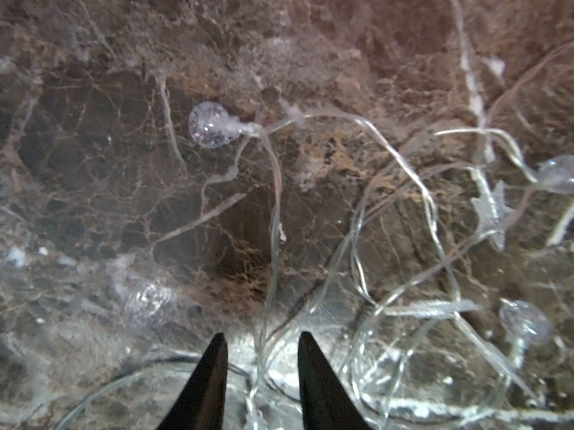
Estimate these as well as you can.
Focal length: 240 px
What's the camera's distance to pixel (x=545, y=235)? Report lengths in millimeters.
140 mm.
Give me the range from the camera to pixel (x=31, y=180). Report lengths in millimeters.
90 mm.
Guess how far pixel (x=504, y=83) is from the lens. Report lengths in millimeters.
127 mm.
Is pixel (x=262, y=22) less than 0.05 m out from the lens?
No.
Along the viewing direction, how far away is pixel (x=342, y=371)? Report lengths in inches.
5.0 in.
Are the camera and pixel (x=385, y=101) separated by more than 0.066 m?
Yes.
